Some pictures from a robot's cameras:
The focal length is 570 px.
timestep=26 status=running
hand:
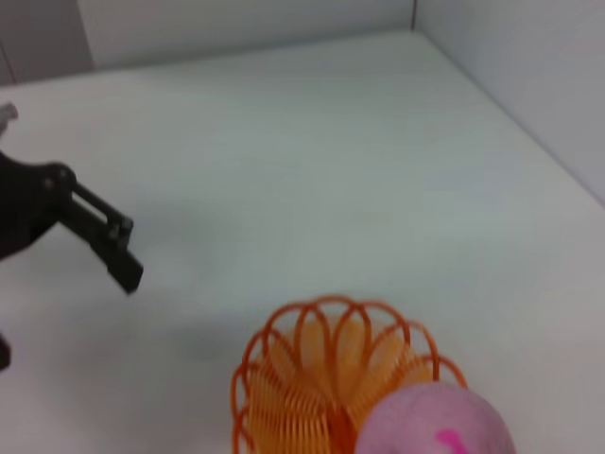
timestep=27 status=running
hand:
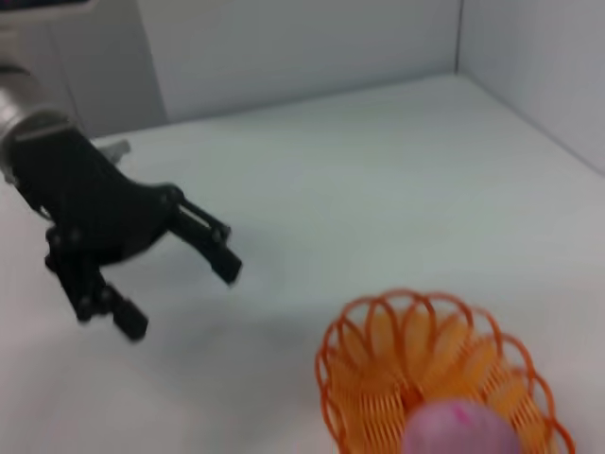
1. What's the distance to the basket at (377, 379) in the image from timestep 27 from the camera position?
The camera is separated from the basket at (377, 379) in the image from timestep 27 by 0.374 m.
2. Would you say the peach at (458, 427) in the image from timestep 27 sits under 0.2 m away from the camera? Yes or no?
no
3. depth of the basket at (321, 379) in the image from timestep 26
The range from the camera to the basket at (321, 379) in the image from timestep 26 is 0.346 m.
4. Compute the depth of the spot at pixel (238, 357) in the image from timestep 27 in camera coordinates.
The spot at pixel (238, 357) in the image from timestep 27 has a depth from the camera of 0.412 m.
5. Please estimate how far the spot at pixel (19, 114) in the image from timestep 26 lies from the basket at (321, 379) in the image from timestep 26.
As the crow flies, the spot at pixel (19, 114) in the image from timestep 26 to the basket at (321, 379) in the image from timestep 26 is 0.445 m.
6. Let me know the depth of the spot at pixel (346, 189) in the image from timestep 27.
The distance from the camera to the spot at pixel (346, 189) in the image from timestep 27 is 0.581 m.
